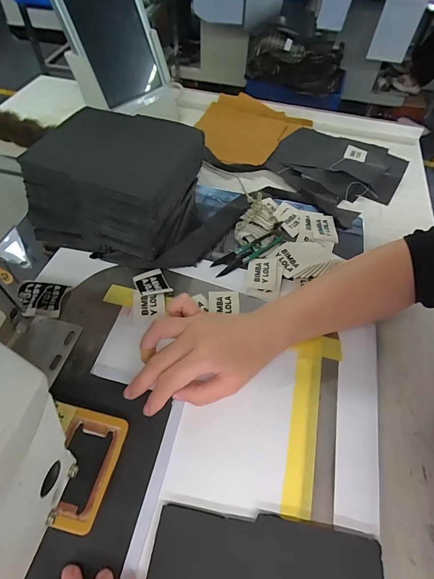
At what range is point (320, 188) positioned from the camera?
522mm

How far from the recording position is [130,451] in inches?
11.54

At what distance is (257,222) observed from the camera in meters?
0.445

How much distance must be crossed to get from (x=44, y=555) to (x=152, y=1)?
2249 mm

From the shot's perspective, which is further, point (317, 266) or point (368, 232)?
point (368, 232)

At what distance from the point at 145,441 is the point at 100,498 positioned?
6.0 centimetres

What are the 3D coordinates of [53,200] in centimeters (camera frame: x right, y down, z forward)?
(-18.7, -10.1, 37.6)

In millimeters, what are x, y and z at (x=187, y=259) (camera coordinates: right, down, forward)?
(-37, -37, 405)

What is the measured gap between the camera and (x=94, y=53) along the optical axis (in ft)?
1.574

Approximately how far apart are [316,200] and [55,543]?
48.5cm

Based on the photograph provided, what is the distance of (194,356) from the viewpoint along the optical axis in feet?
0.911

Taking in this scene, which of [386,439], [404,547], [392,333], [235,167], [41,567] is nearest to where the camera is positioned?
[41,567]

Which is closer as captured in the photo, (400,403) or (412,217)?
(400,403)

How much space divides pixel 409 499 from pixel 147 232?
35.7 centimetres

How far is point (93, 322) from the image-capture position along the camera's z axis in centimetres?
35.7

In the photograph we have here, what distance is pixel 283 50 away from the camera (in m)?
1.874

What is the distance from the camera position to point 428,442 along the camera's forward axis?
1.052 feet

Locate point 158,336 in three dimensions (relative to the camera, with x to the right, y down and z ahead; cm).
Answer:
(-5.2, 4.1, 28.9)

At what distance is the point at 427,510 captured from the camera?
288 mm

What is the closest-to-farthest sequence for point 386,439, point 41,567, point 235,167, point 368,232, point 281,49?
point 41,567, point 386,439, point 368,232, point 235,167, point 281,49

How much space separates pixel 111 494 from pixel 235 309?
207mm

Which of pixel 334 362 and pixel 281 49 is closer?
pixel 334 362

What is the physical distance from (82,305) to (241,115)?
496 mm
